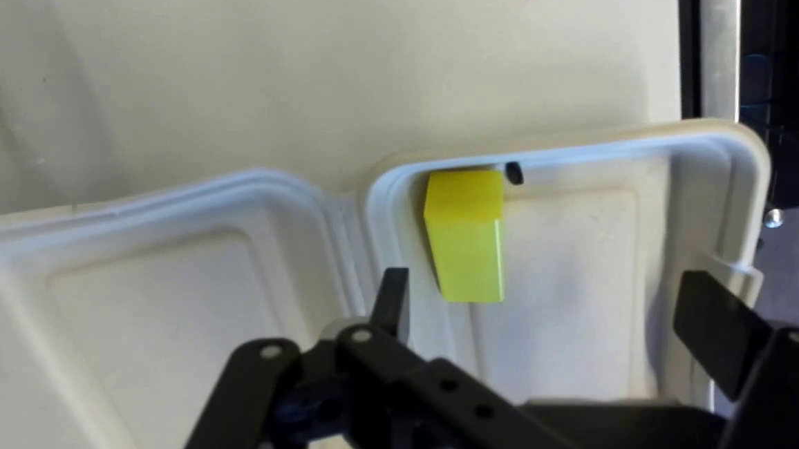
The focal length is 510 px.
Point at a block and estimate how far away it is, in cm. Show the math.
Position in the image: (469, 237)
Endpoints: (427, 236), (502, 235)
Apparent size = sqrt((502 - 427)^2 + (236 - 235)^2) = 75 px
Real size: about 2.9 cm
Distance = focal length * real size / apparent size = 510 * 2.9 / 75 = 19.7 cm
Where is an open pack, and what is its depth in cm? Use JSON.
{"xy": [573, 261], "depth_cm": 22.6}
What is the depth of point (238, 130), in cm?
23.6
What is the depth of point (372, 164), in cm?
23.6
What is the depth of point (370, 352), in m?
0.109
